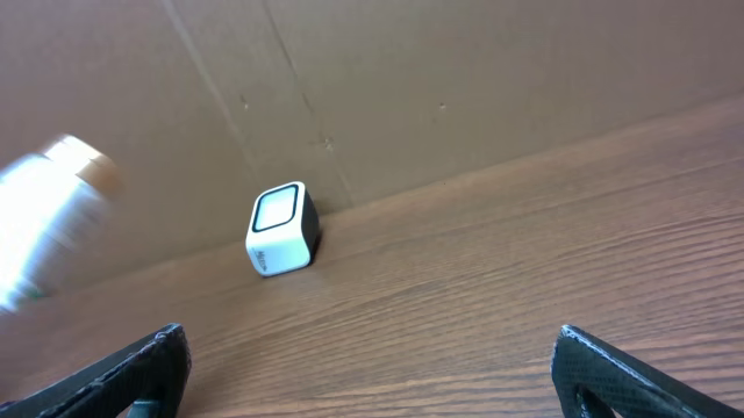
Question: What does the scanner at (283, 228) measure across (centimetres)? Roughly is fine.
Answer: 11 centimetres.

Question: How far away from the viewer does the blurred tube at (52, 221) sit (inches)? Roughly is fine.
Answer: 11 inches.

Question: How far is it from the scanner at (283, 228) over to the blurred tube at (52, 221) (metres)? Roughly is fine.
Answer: 0.28 metres.

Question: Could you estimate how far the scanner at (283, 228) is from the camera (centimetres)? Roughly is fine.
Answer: 53 centimetres.

